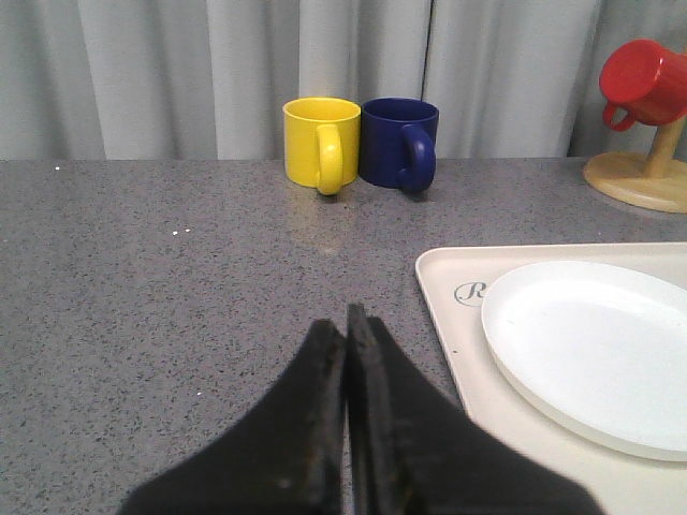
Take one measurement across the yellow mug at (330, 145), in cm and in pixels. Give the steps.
Actual span ≈ 8.3 cm
Opposite edges: (284, 145), (357, 145)
Span in pixels = 357 − 284 = 73 px
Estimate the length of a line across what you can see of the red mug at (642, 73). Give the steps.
Actual span ≈ 8.1 cm
Opposite edges: (642, 40), (642, 122)
Span in pixels = 122 − 40 = 82 px
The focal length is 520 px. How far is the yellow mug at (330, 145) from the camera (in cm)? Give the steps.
Distance = focal length × actual span / span in pixels = 520 × 8.3 / 73 = 59.1 cm
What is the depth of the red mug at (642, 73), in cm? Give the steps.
Distance = focal length × actual span / span in pixels = 520 × 8.1 / 82 = 51.4 cm
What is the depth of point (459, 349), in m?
0.376
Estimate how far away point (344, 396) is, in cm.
10.6
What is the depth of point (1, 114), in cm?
62.8
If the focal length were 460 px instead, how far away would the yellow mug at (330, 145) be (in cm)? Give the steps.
Distance = focal length × actual span / span in pixels = 460 × 8.3 / 73 = 52.3 cm
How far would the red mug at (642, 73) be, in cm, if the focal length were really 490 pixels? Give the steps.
Distance = focal length × actual span / span in pixels = 490 × 8.1 / 82 = 48.4 cm
